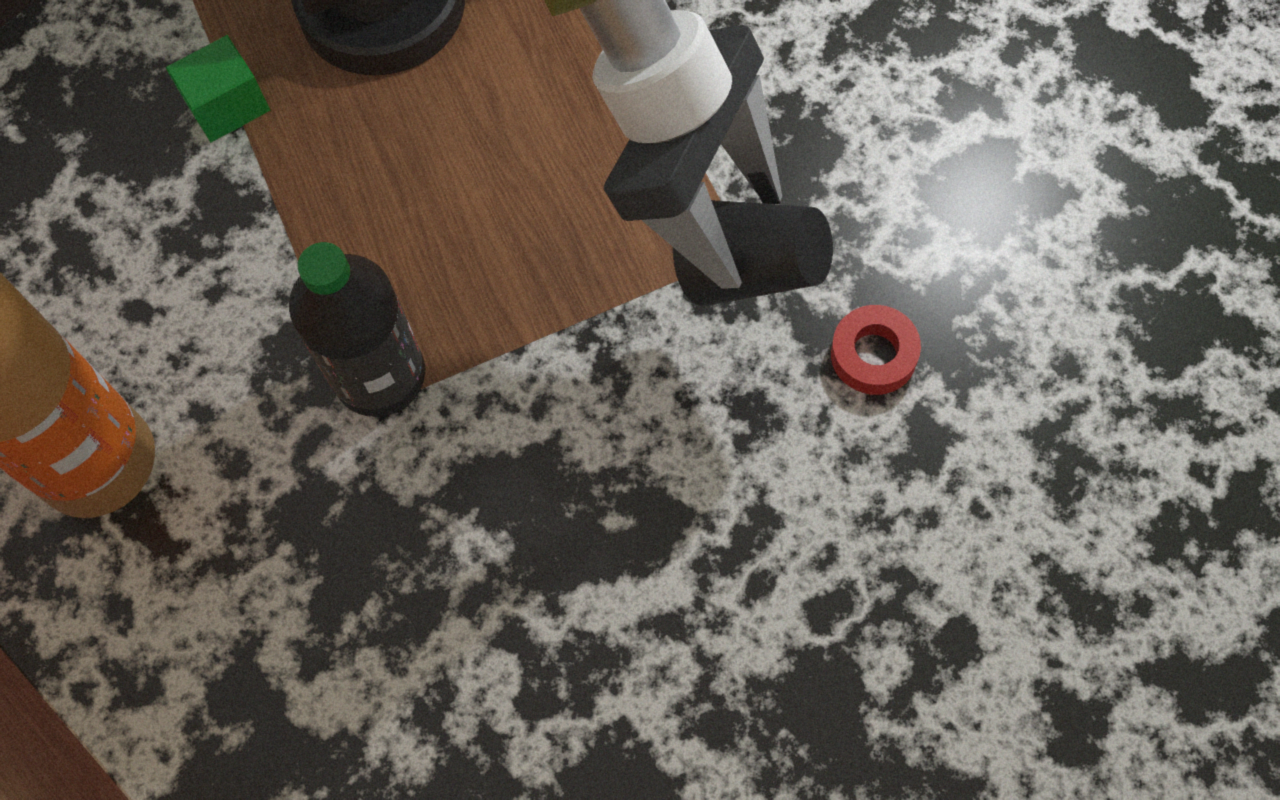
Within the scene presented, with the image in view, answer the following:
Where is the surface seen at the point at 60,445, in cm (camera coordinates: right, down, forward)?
(-36.7, 2.9, 95.1)

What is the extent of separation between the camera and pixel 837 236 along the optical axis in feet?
3.666

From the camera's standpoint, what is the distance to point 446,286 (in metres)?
1.114

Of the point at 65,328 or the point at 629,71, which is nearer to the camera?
the point at 629,71

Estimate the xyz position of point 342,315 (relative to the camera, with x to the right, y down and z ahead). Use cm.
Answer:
(-18.8, -5.3, 95.0)

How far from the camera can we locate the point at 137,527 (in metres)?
1.055

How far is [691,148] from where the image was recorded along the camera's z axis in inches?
34.61

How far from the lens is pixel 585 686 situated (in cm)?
100.1

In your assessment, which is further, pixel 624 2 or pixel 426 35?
pixel 426 35

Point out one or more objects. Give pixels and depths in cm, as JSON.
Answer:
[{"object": "block", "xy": [218, 88], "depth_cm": 112.9}, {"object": "bottle", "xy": [356, 330], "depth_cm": 95.9}]

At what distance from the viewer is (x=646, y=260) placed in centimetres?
111.6

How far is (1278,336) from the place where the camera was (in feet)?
3.524

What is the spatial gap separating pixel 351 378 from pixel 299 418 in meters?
0.091

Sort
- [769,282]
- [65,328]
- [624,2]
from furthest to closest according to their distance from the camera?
[65,328] → [769,282] → [624,2]

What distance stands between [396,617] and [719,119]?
0.401 m

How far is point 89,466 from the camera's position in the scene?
3.256 feet

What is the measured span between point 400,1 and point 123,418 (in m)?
0.384

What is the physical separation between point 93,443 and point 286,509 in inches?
5.54
